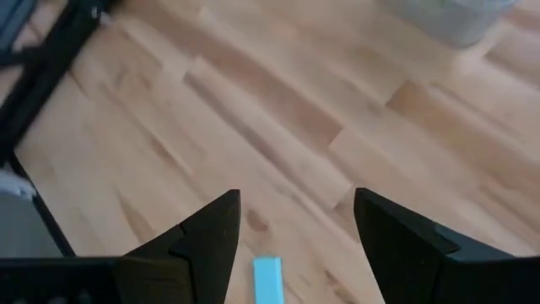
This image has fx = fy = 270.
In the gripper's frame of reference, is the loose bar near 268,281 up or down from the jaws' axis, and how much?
Down 18.8 centimetres
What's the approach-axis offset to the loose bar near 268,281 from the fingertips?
14.0 centimetres
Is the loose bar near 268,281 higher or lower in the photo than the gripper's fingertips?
Lower
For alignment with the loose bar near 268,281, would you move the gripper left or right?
Left
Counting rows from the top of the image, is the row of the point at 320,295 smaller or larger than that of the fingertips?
Larger
